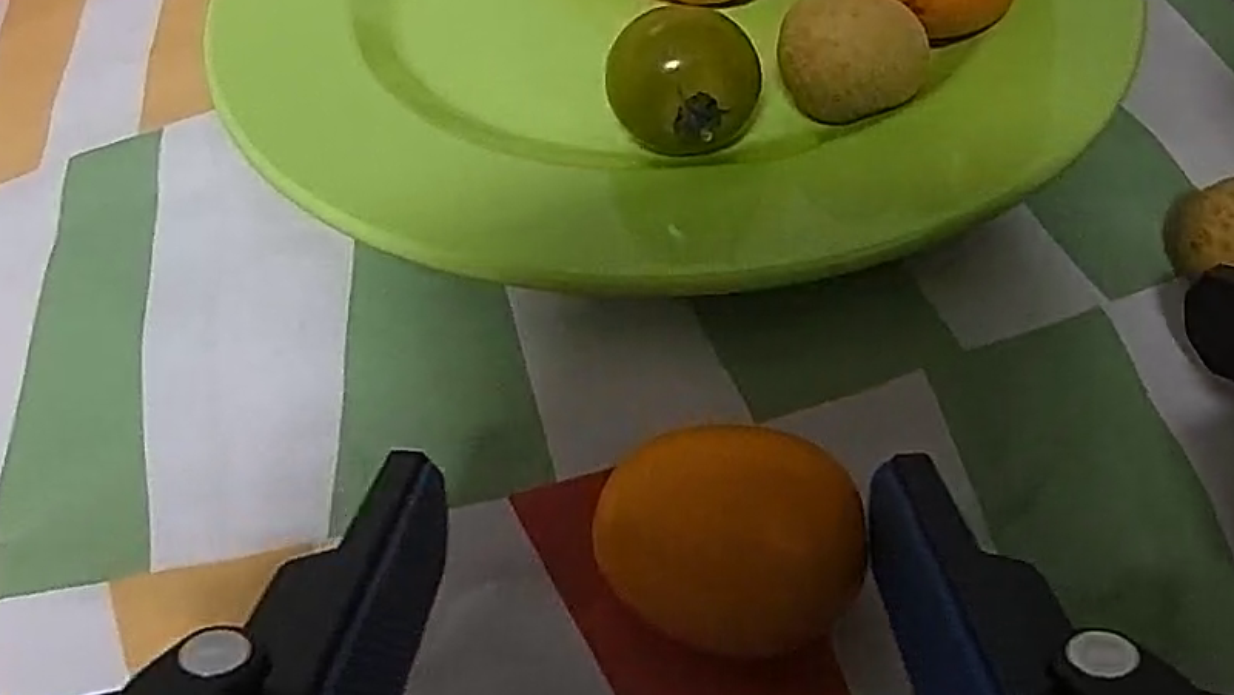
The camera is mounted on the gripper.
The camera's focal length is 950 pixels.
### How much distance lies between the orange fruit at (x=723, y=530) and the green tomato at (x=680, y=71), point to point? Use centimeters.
8.3 centimeters

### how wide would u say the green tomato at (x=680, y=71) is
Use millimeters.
28 millimeters

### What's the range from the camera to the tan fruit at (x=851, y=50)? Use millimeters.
168 millimeters

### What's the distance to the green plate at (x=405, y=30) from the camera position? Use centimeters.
21.0 centimeters

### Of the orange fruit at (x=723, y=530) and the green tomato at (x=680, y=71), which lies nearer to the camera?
The orange fruit

